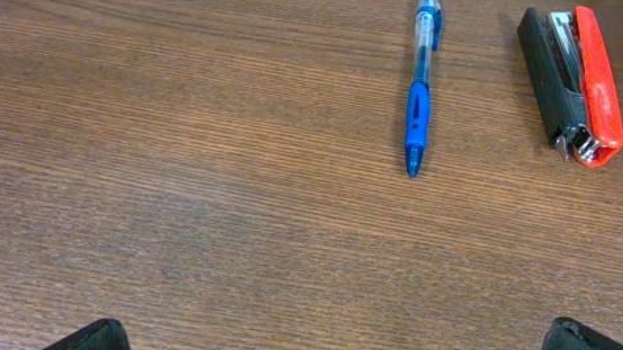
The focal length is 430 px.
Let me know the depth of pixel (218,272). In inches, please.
7.5
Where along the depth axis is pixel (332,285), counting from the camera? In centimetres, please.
18.7
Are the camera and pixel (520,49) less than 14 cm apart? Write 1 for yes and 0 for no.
0
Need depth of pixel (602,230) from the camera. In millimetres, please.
197
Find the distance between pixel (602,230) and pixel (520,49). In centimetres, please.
12.1
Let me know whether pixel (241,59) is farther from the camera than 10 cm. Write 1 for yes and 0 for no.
1
